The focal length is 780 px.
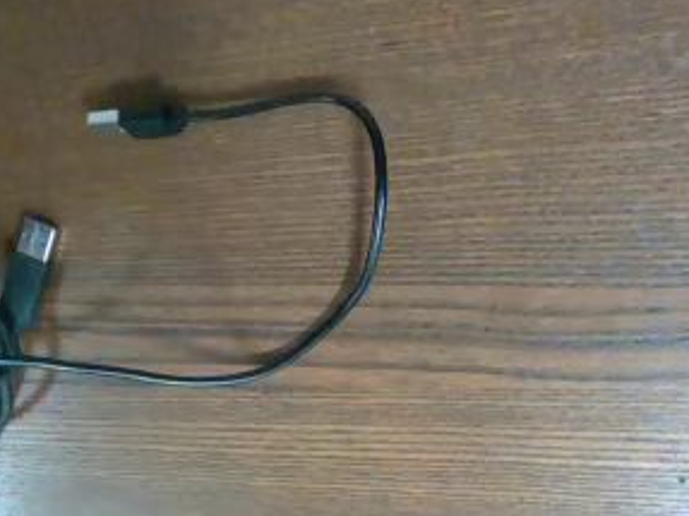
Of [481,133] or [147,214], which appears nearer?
[481,133]

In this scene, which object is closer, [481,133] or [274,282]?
[481,133]

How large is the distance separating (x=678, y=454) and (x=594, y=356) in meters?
0.038

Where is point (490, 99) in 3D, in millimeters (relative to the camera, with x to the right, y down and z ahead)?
(41, -46, 235)

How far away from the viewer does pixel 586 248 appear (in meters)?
0.237

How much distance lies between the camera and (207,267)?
262 millimetres

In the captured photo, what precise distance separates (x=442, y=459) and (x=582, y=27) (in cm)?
13.6

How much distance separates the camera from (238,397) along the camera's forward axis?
0.267 meters

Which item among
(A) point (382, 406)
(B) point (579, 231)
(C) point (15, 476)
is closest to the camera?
(B) point (579, 231)

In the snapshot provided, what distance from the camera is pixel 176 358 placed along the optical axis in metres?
0.270

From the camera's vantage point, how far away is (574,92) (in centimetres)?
23.0

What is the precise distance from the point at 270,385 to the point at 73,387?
78 millimetres

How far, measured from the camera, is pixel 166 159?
0.258 meters

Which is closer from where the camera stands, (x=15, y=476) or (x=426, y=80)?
(x=426, y=80)

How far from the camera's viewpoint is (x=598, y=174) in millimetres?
233

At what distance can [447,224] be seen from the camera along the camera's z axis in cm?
24.3

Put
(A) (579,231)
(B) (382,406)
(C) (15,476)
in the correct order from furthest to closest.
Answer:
1. (C) (15,476)
2. (B) (382,406)
3. (A) (579,231)

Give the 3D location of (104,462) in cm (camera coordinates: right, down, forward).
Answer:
(-9.1, 7.7, 28.3)

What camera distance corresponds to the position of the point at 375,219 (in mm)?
246

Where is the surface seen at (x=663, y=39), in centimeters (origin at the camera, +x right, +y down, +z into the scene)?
(8.5, -5.8, 22.4)

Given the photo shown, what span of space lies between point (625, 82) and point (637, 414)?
96mm

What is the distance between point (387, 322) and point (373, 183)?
0.044 meters

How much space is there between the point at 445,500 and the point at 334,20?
0.157 m
